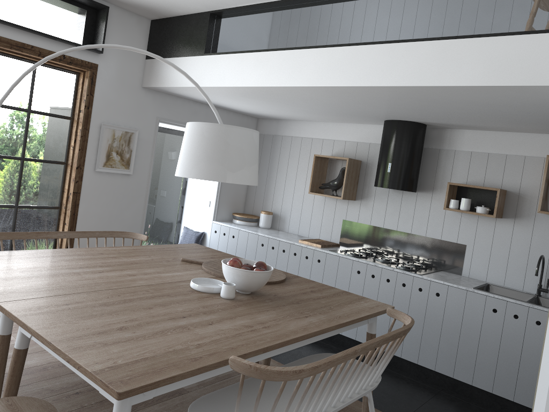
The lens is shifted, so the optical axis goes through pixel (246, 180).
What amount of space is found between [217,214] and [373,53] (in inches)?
131

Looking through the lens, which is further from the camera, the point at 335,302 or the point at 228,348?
the point at 335,302

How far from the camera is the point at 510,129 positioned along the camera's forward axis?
13.8ft

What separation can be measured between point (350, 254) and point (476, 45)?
8.24 feet

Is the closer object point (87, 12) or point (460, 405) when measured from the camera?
point (460, 405)

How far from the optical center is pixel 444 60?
9.54 feet

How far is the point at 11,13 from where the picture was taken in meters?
4.00

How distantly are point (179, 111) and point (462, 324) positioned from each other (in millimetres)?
3524

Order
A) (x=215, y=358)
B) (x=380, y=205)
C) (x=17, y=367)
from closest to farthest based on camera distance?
1. (x=215, y=358)
2. (x=17, y=367)
3. (x=380, y=205)

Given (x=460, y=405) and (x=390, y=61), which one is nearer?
(x=390, y=61)

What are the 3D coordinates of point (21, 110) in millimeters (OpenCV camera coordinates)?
(-1992, -620, 4180)

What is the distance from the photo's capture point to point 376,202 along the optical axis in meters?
5.16

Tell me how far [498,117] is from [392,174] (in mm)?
1154

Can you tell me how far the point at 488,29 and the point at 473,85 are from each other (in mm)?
360

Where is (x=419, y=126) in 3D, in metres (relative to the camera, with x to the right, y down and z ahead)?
(1.67, -0.52, 4.61)

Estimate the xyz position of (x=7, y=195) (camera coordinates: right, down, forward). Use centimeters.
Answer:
(-212, 13, 419)

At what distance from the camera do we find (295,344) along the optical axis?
2.30 m

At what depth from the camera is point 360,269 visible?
4613 mm

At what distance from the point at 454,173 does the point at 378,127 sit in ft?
3.18

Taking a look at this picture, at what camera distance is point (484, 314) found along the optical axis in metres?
3.87

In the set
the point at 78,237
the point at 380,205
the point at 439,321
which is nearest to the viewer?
the point at 78,237

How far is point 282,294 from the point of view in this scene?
9.52 ft

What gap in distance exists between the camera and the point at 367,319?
2885mm
